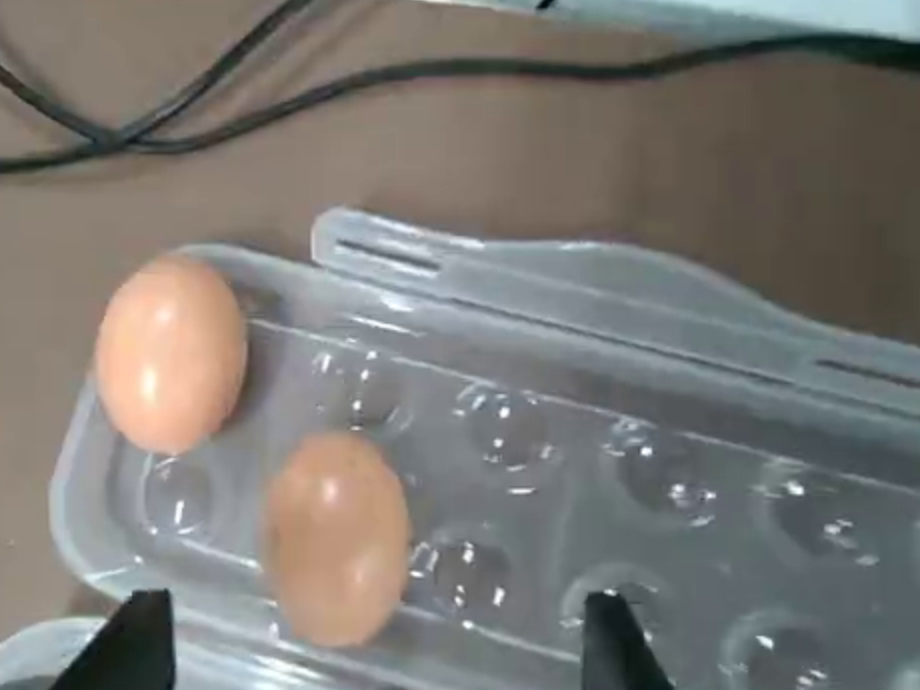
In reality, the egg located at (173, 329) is 4.1 centimetres wide.
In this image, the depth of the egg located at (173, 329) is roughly 21.7 centimetres.
